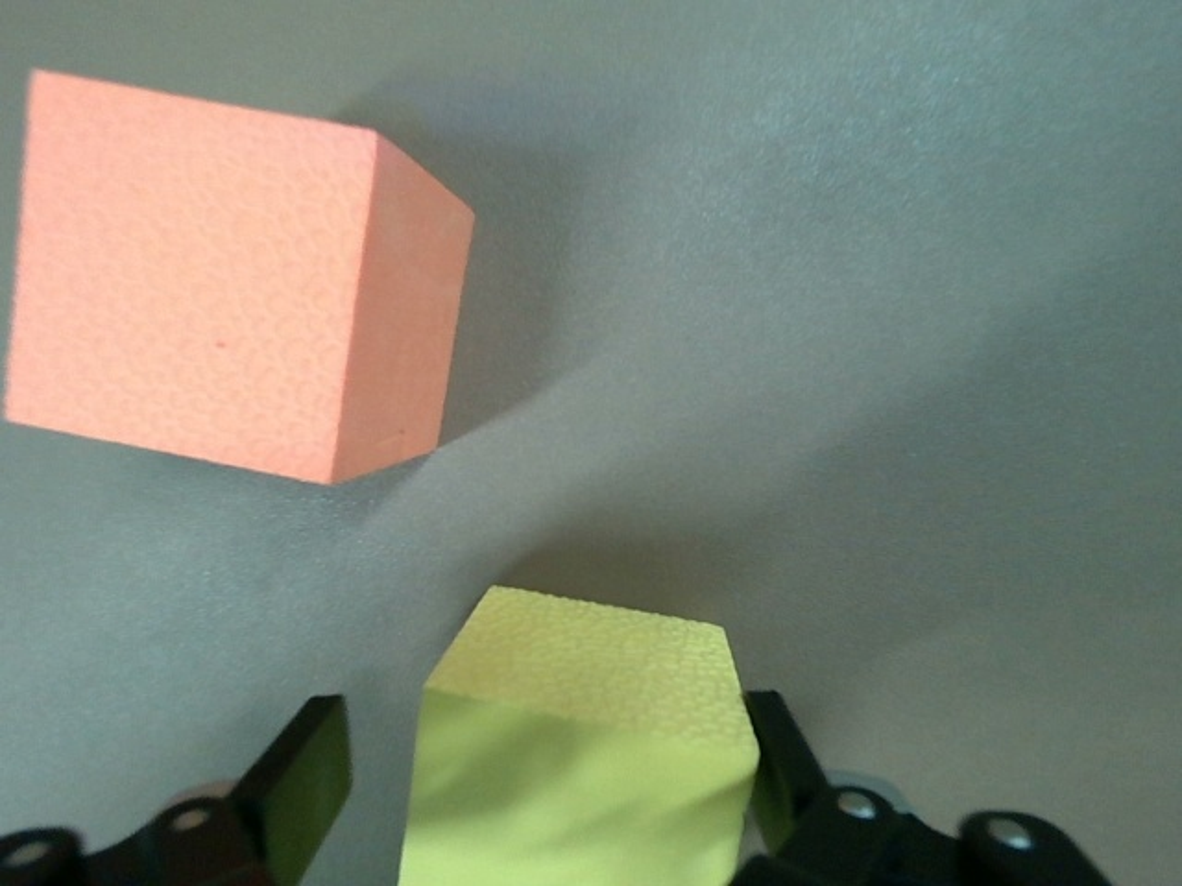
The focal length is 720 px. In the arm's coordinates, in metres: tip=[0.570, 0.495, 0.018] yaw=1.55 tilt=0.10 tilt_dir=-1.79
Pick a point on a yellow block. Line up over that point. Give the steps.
Yellow block: at (588, 752)
Going straight down, the gripper lands at: (548, 705)
Offset right in the picture ≈ 0.014 m
Offset up in the picture ≈ 0.011 m (measured parallel to the ground, though from here the point appears below the landing spot)
Picture right, in the arm's axes = (cos(yaw), sin(yaw)) = (cos(1.55), sin(1.55)) = (0.021, 1.000)
Picture up, in the arm's axes = (-sin(yaw), cos(yaw)) = (-1.000, 0.021)
Move = offset right * picture right + offset up * picture up = 0.014 * (0.021, 1.000) + 0.011 * (-1.000, 0.021) = (-0.011, 0.014) m
Target = tip + move = (0.570, 0.495) + (-0.011, 0.014) = (0.559, 0.509) m
Length of the move = sqrt((-0.011)^2 + 0.014^2) = 0.018 m
Lined up to begin with (within 0.02 m)? 0.018 < 0.02, so yes
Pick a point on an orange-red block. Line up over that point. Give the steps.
Orange-red block: at (241, 275)
Going straight down, the gripper lands at: (548, 705)
Offset right in the picture ≈ -0.040 m
Offset up in the picture ≈ 0.092 m
Picture right, in the arm's axes = (cos(yaw), sin(yaw)) = (cos(1.55), sin(1.55)) = (0.021, 1.000)
Picture up, in the arm's axes = (-sin(yaw), cos(yaw)) = (-1.000, 0.021)
Move = offset right * picture right + offset up * picture up = -0.040 * (0.021, 1.000) + 0.092 * (-1.000, 0.021) = (-0.093, -0.038) m
Target = tip + move = (0.570, 0.495) + (-0.093, -0.038) = (0.477, 0.457) m
Length of the move = sqrt((-0.093)^2 + (-0.038)^2) = 0.100 m
Lined up to begin with (within 0.02 m)? 0.100 >= 0.02, so no
